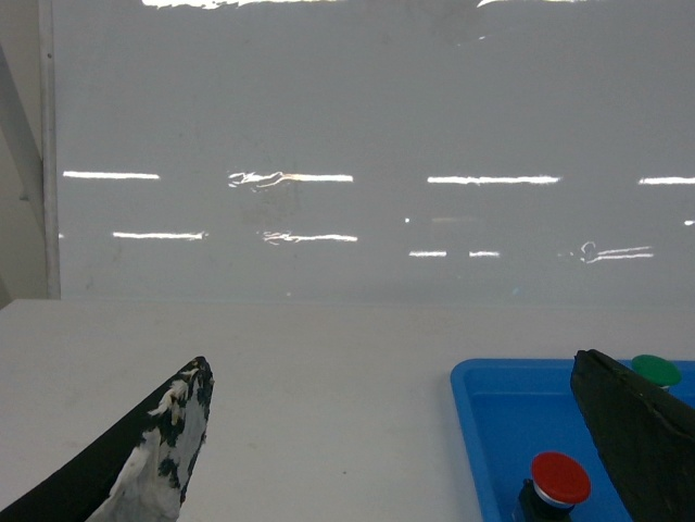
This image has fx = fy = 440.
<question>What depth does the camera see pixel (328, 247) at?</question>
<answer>63.1cm</answer>
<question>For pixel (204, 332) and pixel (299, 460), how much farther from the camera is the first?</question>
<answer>17.3cm</answer>
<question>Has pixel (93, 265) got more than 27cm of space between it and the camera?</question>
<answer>Yep</answer>
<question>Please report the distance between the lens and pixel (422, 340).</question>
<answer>55.9cm</answer>
